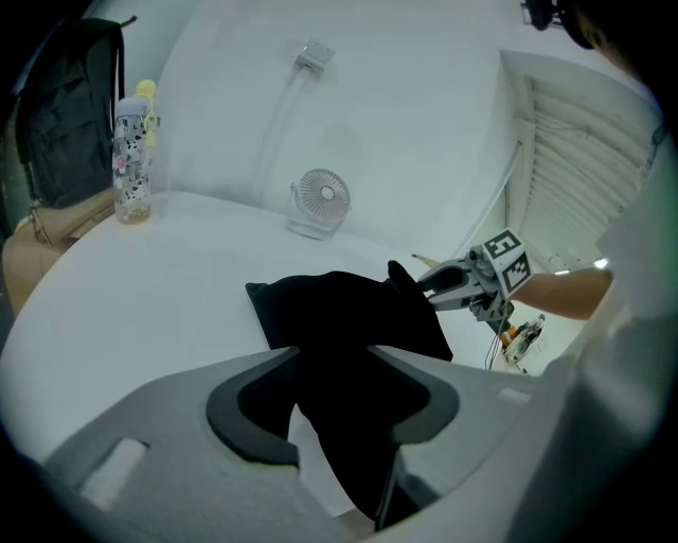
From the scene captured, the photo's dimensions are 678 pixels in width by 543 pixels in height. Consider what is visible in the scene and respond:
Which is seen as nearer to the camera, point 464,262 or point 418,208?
point 464,262

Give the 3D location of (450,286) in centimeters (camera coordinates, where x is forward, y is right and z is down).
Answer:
(27.8, 22.8, 3.7)

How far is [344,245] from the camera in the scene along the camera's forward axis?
0.50 metres

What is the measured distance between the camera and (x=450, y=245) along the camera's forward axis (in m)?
1.39

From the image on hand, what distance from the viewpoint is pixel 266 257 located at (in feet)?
0.92

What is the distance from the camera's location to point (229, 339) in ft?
0.46

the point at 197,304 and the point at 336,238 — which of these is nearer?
the point at 197,304

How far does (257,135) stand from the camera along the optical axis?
0.35 metres

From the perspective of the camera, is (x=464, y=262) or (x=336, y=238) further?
(x=336, y=238)

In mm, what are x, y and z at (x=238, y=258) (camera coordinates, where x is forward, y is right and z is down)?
(245, -163, -17)

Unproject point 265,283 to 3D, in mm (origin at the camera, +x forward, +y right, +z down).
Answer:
(225, -105, 23)

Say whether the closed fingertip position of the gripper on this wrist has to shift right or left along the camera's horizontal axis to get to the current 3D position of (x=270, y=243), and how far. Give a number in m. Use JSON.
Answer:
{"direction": "left", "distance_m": 0.147}

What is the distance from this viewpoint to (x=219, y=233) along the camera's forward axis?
268mm

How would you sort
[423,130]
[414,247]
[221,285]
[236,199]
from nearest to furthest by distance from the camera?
1. [221,285]
2. [236,199]
3. [423,130]
4. [414,247]

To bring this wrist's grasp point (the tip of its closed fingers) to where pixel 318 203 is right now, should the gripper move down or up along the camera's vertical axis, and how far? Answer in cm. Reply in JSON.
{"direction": "up", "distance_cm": 21.1}

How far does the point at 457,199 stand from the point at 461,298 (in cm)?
116.4

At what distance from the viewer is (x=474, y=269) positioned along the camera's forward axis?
22.9 centimetres

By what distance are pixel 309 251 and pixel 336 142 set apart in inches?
15.67

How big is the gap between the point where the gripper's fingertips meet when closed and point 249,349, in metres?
0.11

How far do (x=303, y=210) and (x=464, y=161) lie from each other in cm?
112.7

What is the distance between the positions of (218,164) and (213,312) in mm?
454

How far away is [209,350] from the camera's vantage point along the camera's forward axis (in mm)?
122

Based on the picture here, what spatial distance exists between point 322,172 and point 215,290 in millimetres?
364

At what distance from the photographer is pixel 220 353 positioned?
0.413 feet

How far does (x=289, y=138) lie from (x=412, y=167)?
1.832 ft

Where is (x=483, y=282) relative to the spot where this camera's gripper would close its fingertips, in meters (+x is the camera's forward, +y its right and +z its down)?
(0.092, 0.228, -0.031)

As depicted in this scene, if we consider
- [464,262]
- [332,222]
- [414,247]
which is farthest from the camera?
[414,247]
